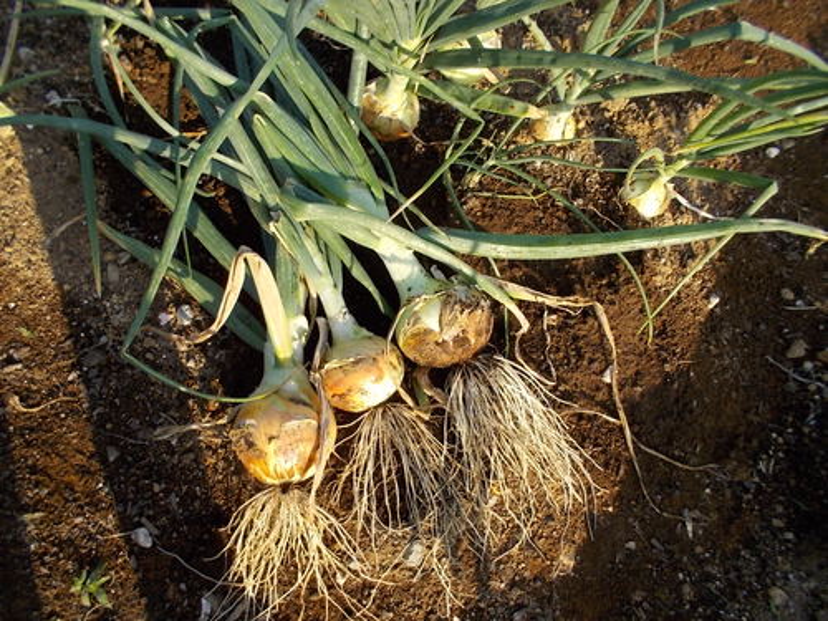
[INFO] the onion neck located at (406, 270) depth estimate: 0.867 m
[INFO] the onion neck located at (406, 270) real width: 0.023 m
[INFO] the onion located at (279, 438) breadth: 0.075 m
[INFO] the onion located at (279, 438) depth (from camera): 0.810 m
[INFO] the onion located at (279, 438) ↔ the onion neck located at (406, 270) distance: 0.159 m
